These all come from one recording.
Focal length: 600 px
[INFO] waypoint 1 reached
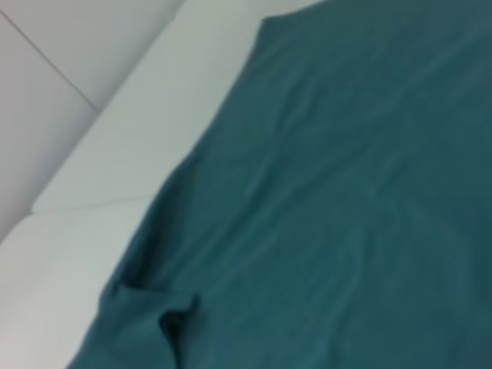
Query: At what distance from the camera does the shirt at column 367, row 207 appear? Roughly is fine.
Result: 42 cm.
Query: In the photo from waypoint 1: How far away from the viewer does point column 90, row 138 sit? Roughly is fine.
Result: 92 cm.
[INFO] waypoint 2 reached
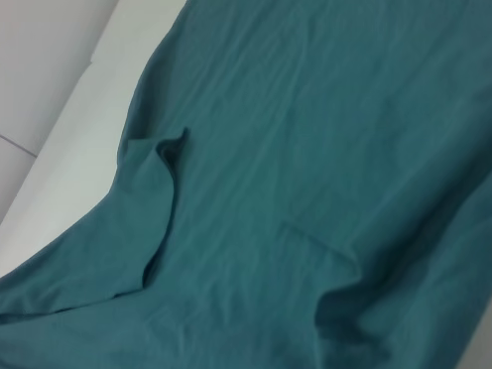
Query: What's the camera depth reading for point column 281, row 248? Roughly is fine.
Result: 36 cm.
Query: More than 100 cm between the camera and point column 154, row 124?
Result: No.
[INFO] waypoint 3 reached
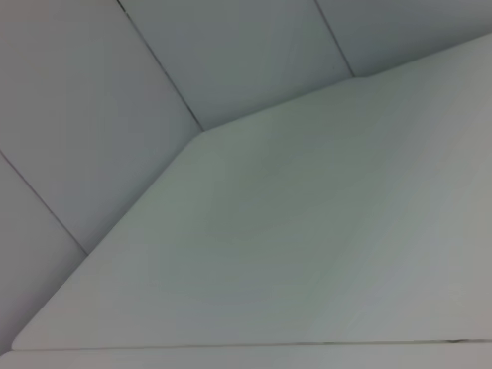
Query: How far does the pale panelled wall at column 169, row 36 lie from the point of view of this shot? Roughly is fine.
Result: 117 cm.
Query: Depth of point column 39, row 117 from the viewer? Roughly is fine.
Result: 104 cm.
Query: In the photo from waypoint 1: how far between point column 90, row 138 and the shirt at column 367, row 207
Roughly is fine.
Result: 60 cm.
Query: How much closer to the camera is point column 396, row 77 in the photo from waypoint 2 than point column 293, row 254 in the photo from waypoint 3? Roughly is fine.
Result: 31 cm.
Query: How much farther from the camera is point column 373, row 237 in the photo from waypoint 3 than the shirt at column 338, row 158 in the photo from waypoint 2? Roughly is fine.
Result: 25 cm.
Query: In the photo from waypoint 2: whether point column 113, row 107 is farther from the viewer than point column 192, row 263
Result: Yes.
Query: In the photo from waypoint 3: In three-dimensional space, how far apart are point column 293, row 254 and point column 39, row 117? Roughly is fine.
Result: 59 cm.
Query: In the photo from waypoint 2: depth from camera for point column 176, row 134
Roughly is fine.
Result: 55 cm.
